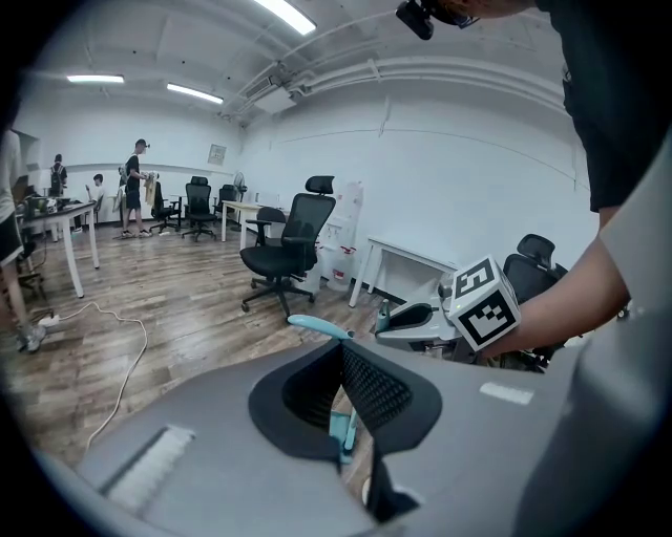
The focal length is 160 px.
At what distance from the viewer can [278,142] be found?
269.3cm

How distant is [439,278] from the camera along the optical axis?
5.216 ft

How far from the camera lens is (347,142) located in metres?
1.94

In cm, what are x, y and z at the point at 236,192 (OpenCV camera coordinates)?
(-256.5, -190.6, 343.4)

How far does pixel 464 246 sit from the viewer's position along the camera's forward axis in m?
1.43

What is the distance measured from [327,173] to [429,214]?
1.58 m

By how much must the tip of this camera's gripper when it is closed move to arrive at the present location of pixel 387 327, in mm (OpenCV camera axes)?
(75, 47, 133)

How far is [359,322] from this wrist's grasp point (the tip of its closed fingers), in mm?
1391

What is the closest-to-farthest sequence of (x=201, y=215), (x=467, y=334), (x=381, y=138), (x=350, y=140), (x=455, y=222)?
(x=467, y=334), (x=455, y=222), (x=381, y=138), (x=350, y=140), (x=201, y=215)

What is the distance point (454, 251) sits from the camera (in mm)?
1495

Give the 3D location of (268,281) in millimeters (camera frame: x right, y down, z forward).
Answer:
(-670, 144, 1464)

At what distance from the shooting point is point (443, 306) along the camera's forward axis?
0.591ft

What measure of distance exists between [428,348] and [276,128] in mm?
4295

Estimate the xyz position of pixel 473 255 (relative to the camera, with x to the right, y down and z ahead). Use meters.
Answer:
(1.448, -0.122, 1.386)

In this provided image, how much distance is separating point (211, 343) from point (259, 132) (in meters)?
4.63

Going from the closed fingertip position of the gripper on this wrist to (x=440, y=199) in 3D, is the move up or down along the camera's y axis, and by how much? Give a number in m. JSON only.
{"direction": "up", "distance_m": 0.791}

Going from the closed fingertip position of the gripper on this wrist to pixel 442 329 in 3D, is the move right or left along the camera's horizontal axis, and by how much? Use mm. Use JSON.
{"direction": "right", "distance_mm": 122}

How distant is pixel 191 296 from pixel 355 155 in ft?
8.21

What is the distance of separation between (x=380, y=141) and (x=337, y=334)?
91.81 inches

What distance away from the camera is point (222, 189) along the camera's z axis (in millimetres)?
3675

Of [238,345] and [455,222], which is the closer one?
[238,345]

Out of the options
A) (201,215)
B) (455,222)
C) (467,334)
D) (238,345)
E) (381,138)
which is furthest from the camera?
(201,215)

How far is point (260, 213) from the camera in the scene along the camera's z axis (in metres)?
1.76

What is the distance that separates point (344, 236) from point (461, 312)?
1.88 m

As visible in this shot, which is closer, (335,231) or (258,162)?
(335,231)

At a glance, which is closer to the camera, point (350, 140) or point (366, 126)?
point (366, 126)

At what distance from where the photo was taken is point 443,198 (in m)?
1.46
